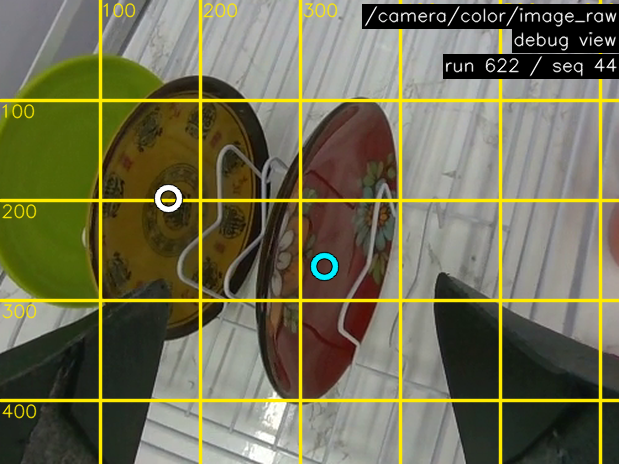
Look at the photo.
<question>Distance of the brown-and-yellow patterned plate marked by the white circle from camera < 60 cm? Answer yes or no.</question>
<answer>Yes.</answer>
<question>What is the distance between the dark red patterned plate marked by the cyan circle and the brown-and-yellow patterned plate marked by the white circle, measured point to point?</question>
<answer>9.8 cm or so.</answer>
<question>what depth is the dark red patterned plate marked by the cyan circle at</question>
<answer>24.6 cm.</answer>
